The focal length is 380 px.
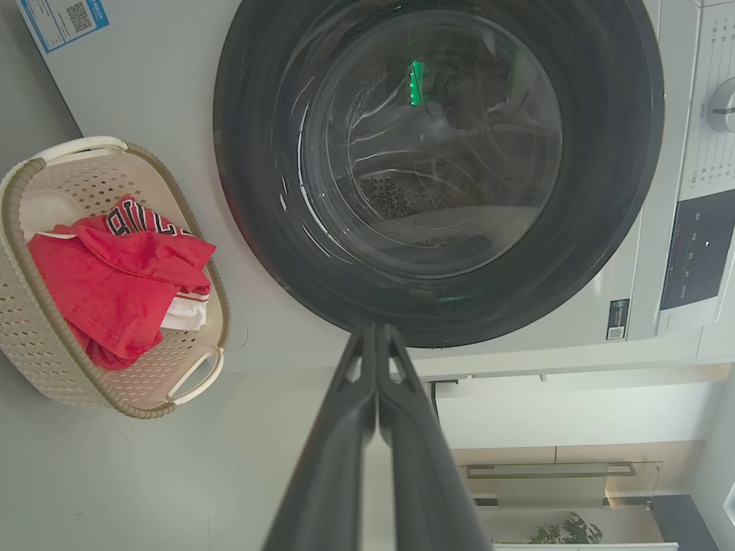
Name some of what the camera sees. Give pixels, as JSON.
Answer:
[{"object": "door", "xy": [437, 169]}]

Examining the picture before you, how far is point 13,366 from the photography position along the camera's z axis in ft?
1.310

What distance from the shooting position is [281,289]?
0.445 metres

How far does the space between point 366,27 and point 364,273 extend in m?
0.245

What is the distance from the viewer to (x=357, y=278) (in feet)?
1.412

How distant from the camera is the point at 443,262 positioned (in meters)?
0.427

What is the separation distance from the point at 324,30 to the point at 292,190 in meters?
0.156

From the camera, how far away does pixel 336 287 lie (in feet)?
1.405

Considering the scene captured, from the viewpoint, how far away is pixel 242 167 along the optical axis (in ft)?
1.262

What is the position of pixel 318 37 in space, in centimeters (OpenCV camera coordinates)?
(-4.4, -21.6, 33.1)

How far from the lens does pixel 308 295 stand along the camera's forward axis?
0.427 m

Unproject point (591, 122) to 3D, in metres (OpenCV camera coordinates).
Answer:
(0.204, -0.139, 0.331)

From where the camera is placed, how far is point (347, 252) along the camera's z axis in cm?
43.5

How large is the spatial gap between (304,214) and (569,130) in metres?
0.279

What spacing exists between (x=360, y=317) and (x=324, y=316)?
41 mm
